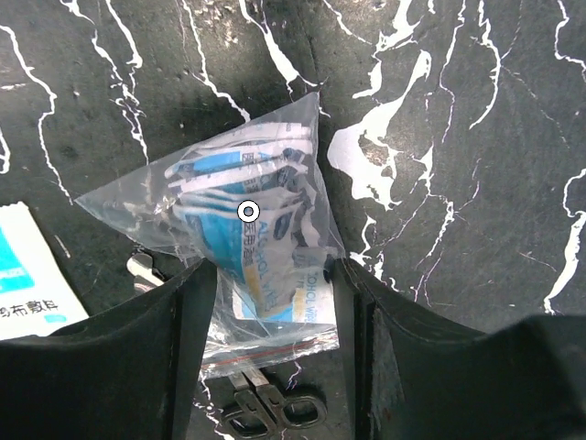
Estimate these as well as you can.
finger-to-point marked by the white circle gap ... 0.039 metres.
